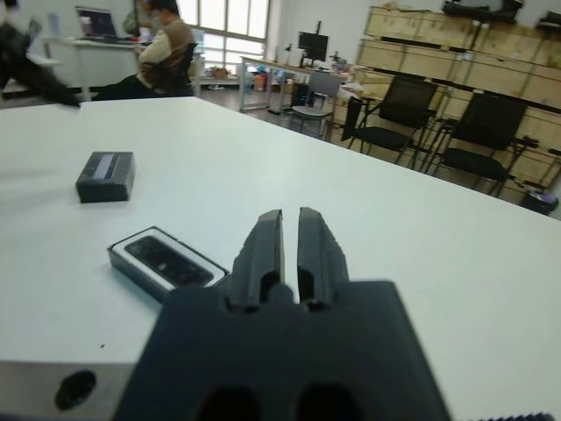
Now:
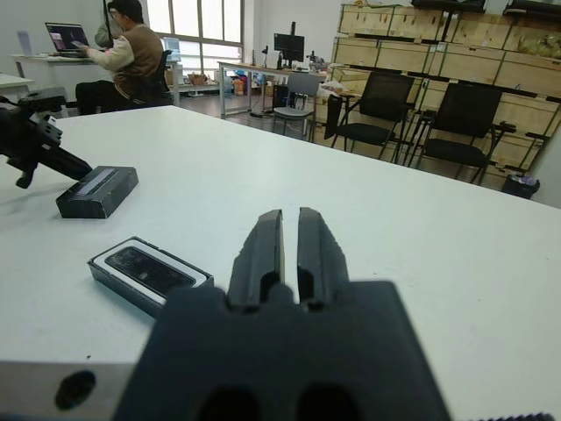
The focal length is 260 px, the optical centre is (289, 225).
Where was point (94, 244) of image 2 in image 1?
[115, 229]
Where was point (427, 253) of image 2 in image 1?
[448, 266]
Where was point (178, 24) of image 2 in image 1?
[204, 17]
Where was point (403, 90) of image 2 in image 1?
[426, 97]
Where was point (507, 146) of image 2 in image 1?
[528, 161]
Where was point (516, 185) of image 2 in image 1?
[535, 201]
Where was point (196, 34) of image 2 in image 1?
[221, 28]
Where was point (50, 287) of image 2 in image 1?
[67, 270]
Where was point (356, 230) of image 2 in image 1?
[375, 237]
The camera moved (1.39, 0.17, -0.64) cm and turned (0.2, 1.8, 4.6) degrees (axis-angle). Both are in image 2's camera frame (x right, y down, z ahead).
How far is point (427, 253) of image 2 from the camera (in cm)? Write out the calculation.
Match in image 1: (448, 266)
Lens distortion: small
Corrected for the turn = (448, 266) rotated by (-0.2, -1.8, -4.6) degrees = (440, 254)
Parallax in x = 440 - 427 = 13 px
Pixels from centre = 440 - 289 = 151 px
Depth = (focal length × move right - pixels from centre × move ahead) / parallax = (260 × 1.39 - 151 × (-0.64)) / 13 = (361.4 - (-96.64)) / 13 = 458.04 / 13 = 35.2 cm
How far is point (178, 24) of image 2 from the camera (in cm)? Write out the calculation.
Match in image 1: (204, 17)
Lens distortion: small
Corrected for the turn = (204, 17) rotated by (-0.2, -1.8, -4.6) degrees = (179, 24)
Parallax in x = 179 - 178 = 1 px, too small to triangulate
Depth by eye ≈ 379.1 cm
